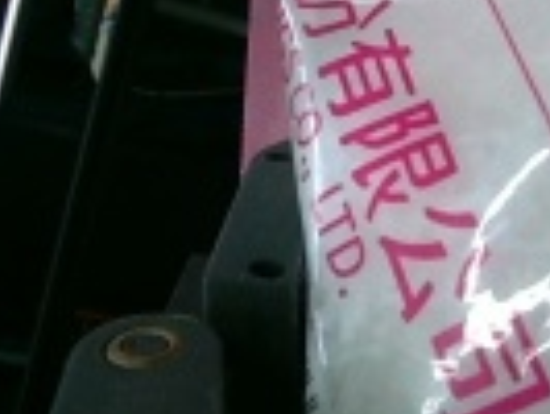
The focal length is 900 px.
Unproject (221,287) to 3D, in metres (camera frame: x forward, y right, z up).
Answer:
(0.084, -0.005, -0.007)

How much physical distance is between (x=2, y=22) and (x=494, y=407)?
158.0cm

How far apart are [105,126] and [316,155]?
1123 millimetres

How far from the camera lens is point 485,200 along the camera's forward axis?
8.2 centimetres

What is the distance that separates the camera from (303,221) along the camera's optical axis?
9.0cm

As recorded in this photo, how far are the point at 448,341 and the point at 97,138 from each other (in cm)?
114.6

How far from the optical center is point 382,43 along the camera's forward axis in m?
0.095

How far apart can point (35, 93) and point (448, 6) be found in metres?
1.525

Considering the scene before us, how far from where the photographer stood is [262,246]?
0.299 feet

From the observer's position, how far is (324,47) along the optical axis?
0.320ft

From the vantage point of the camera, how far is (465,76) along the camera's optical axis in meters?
0.089

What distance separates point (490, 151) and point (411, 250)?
0.013 m

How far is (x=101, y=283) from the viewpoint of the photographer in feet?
6.058

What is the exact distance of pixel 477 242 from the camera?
0.261ft

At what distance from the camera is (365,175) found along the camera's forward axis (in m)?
0.087

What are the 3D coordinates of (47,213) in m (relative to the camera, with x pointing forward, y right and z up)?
(1.716, -0.404, -0.011)

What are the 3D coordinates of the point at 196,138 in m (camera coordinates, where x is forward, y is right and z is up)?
(1.725, -0.139, 0.128)

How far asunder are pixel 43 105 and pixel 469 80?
153.4cm
